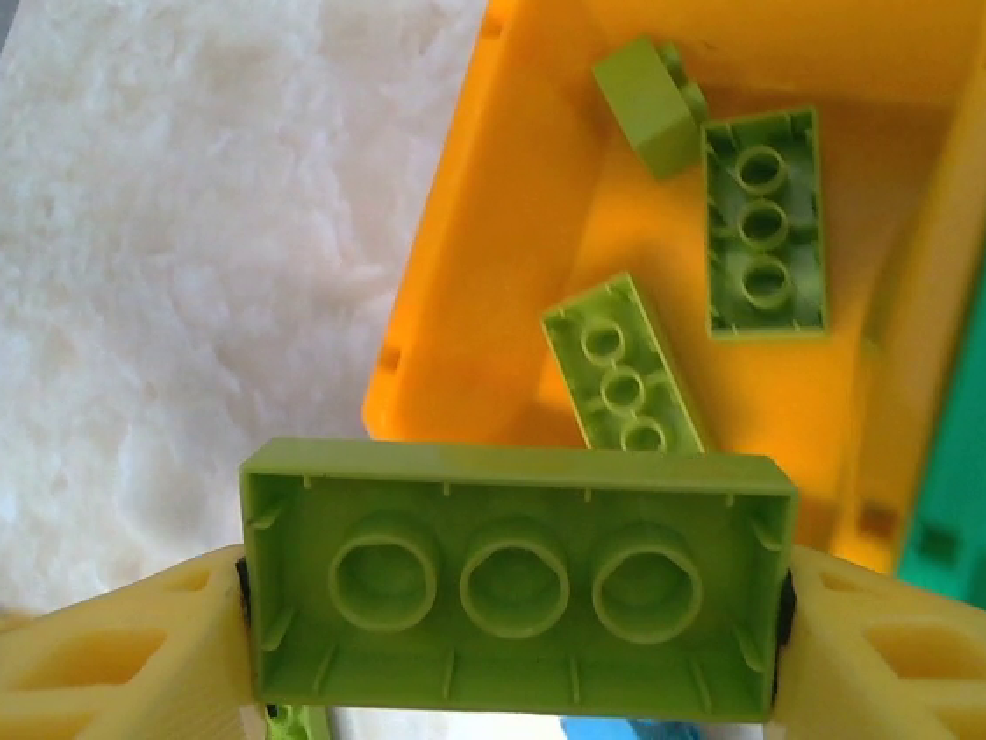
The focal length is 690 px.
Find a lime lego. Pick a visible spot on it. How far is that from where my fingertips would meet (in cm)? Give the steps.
Where the fingertips would meet: at (515, 587), depth ≈ 9.3 cm
Lime lego: at (511, 572), depth ≈ 8.5 cm
Ahead = object depth - fingertip depth = 8.5 - 9.3 = -0.8 cm
Right of the fingertips ≈ -0.1 cm
Down from the fingertips ≈ -0.5 cm
Straight-line distance = √(ahead² + right² + down²) = √((-0.8)² + (-0.1)² + (-0.5)²) = 0.9 cm
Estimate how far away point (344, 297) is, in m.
0.286
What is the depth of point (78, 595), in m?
0.334
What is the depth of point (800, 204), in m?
0.191
